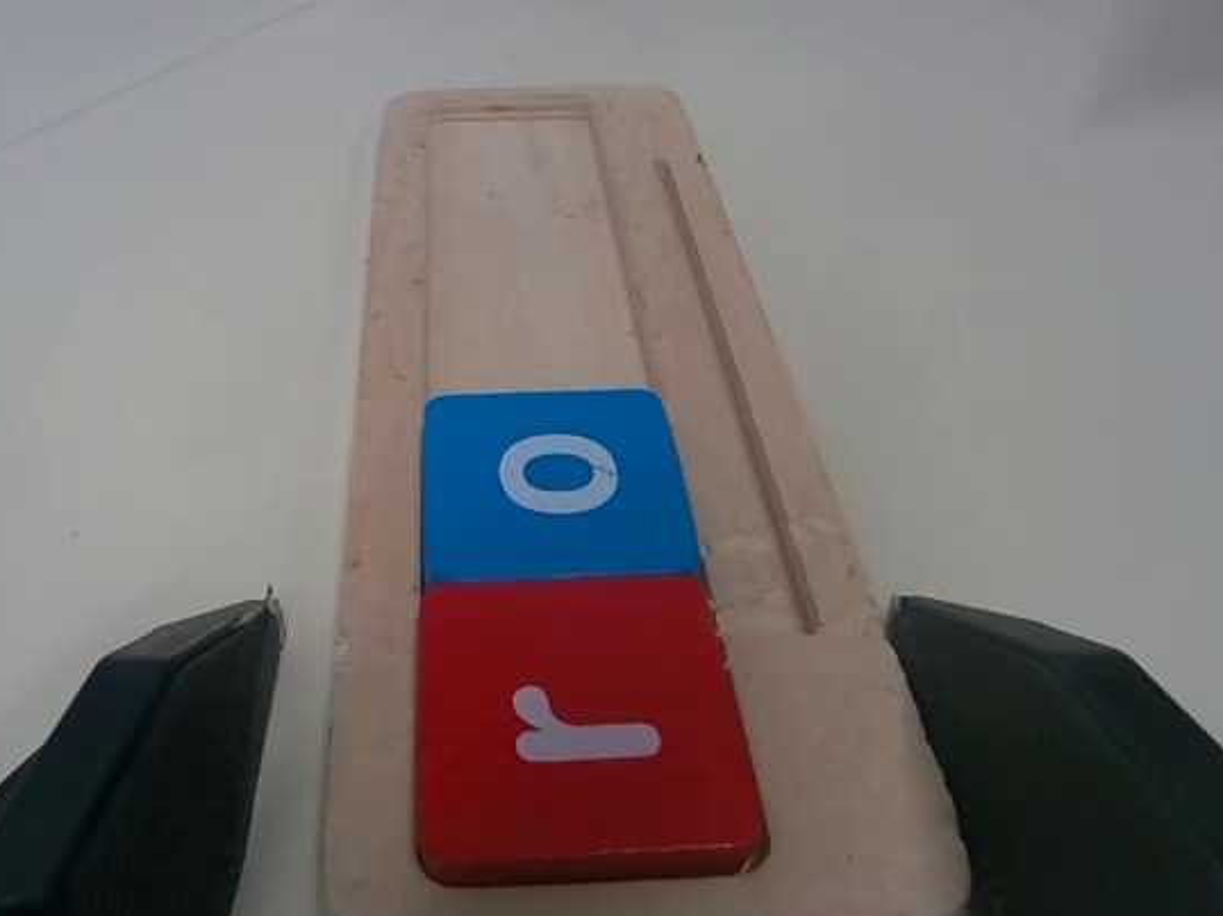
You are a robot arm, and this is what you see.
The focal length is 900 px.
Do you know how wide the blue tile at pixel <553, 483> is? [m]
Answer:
approx. 0.031 meters
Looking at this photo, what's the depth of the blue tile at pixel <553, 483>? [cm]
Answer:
approx. 11.0 centimeters
